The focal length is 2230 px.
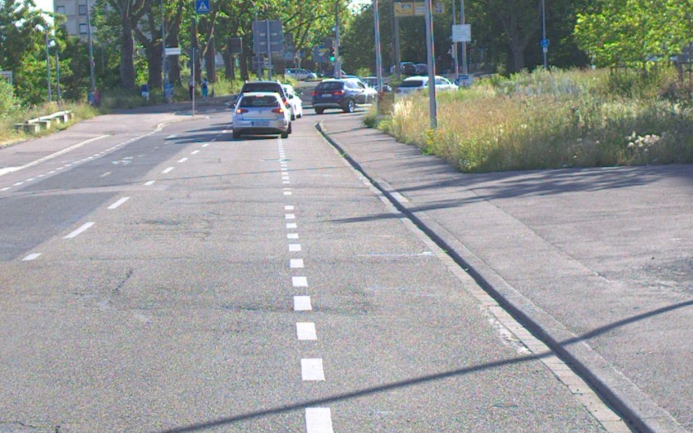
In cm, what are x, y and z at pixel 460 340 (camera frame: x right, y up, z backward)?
(68, -73, -1326)

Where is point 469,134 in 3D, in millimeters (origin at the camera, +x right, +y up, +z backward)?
(2401, 1603, -43476)

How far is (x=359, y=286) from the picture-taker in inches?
648

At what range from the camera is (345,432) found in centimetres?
998

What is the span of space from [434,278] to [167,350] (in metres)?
5.08

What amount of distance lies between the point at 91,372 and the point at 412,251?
334 inches

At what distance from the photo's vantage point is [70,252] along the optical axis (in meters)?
20.0

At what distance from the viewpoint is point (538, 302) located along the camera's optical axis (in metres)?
15.7

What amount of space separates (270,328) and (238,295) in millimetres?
2223

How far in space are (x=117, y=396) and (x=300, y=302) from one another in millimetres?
4672

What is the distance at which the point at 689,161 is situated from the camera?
3214cm

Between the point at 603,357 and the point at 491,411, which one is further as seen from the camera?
the point at 603,357

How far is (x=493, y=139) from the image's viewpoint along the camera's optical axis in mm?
39437

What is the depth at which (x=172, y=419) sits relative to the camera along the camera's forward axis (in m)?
10.2

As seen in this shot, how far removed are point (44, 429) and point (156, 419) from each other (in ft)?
1.86

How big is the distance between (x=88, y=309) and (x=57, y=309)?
0.21m

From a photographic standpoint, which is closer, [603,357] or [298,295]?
[603,357]

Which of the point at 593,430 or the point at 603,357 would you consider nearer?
the point at 593,430

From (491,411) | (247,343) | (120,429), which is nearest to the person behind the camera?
(120,429)

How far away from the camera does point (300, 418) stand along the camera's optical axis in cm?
1022

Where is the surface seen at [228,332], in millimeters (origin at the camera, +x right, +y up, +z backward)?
(-721, -702, -13619)

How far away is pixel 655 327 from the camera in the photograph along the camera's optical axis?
13.3 metres

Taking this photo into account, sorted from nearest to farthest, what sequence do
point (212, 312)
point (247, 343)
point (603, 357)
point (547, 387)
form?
point (547, 387) < point (603, 357) < point (247, 343) < point (212, 312)
